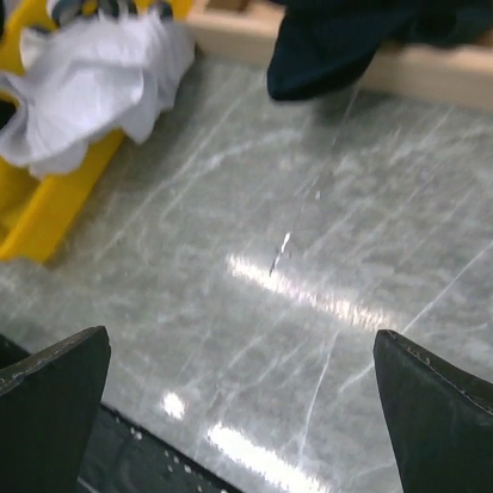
(1) What lateral offset separates the white cloth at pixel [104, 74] from the gripper's fingertips?
Solution: The left/right displacement of the white cloth relative to the tool tip is 14.0cm left.
